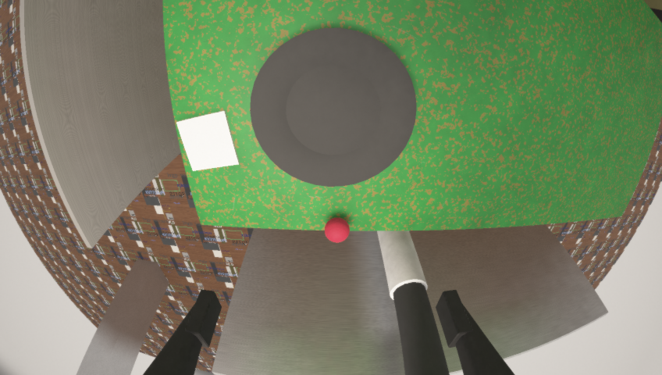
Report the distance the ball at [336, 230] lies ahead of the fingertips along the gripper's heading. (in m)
0.266
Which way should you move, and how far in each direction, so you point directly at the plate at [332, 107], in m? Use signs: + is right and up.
[+0.006, +0.026]
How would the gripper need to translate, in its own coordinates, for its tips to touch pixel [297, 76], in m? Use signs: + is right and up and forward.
[-0.043, +0.070, +0.288]
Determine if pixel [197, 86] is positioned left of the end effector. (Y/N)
Y
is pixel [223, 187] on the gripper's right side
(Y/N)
N
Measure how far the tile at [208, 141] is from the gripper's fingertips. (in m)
0.347
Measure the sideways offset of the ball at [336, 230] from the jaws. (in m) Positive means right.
+0.012
